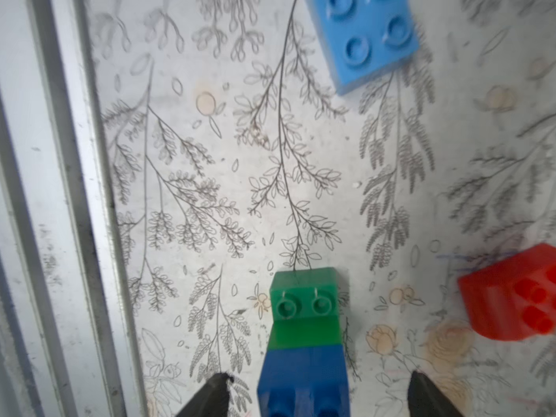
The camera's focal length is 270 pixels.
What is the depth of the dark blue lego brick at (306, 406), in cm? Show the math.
Actual span: about 3.0 cm
Opposite edges: (260, 410), (349, 403)
Span in pixels = sqrt((349 - 260)^2 + (410 - 403)^2) = 89 px
Depth = focal length * actual span / span in pixels = 270 * 3.0 / 89 = 9.1 cm
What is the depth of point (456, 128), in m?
0.125
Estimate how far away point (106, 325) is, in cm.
15.0
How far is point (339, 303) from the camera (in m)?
0.146
